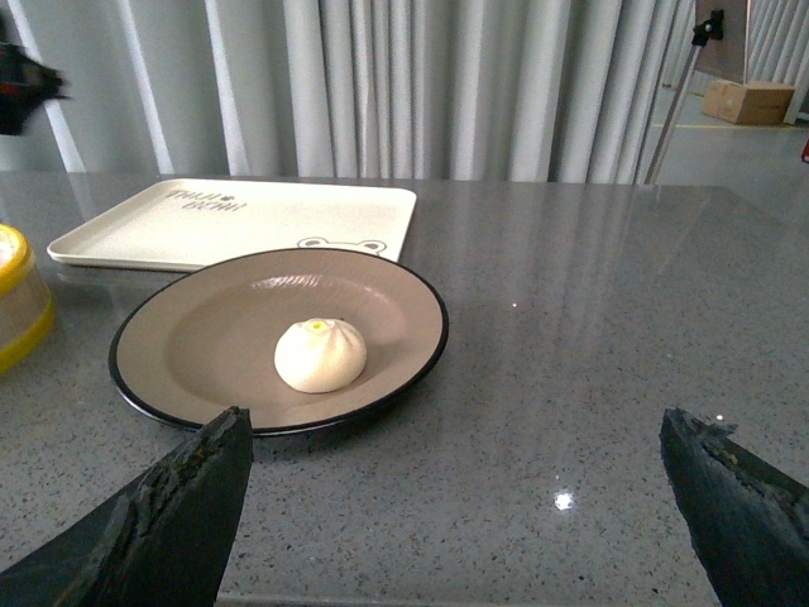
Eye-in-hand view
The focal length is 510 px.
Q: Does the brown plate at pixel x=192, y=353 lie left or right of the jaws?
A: left
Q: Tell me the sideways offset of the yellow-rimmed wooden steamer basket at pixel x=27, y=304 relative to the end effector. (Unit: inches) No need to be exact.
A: left 12 inches
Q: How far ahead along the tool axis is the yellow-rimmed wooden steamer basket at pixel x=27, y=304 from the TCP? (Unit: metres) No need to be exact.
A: about 0.26 metres
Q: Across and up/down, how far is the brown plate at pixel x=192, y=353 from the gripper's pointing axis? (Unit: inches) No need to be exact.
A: left 6 inches, then down 5 inches
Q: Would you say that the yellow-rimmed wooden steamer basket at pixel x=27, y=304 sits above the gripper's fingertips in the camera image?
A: yes
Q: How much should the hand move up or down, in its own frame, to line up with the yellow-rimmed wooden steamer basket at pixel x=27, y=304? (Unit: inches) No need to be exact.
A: down 5 inches
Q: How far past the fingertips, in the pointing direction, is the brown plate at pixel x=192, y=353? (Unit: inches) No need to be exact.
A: about 8 inches
